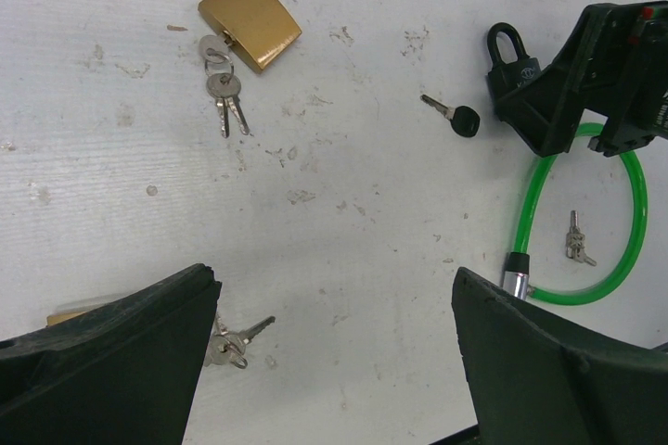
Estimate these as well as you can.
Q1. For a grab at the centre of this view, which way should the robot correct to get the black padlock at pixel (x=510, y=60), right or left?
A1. right

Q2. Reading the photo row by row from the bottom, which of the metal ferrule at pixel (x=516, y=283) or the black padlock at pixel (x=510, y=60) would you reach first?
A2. the metal ferrule

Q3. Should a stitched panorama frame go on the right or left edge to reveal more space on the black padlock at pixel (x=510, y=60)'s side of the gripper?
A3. right

